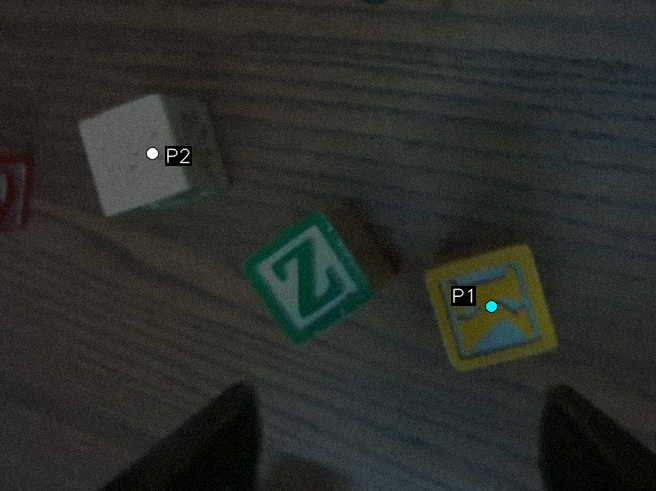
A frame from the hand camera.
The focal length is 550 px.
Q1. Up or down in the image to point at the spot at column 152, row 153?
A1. up

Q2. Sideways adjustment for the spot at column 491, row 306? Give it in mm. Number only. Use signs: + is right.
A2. 25

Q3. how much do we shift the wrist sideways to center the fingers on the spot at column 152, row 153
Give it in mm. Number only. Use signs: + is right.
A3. -74

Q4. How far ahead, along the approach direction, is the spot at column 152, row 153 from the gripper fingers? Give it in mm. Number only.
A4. 84

